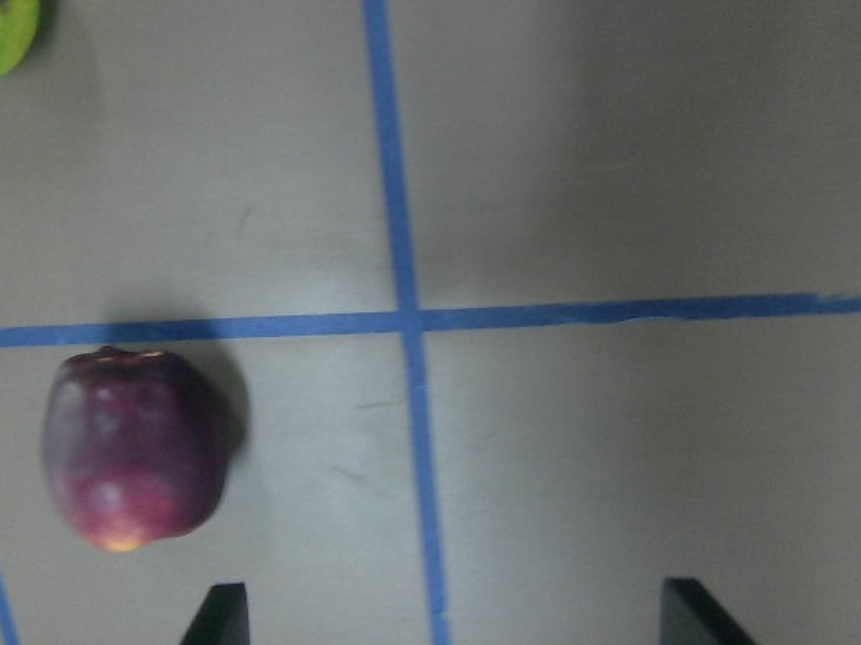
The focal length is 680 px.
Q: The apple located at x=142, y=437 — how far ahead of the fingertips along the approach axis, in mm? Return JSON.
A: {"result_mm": 126}
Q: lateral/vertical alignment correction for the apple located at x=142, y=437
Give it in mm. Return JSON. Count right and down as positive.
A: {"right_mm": -121, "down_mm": -8}
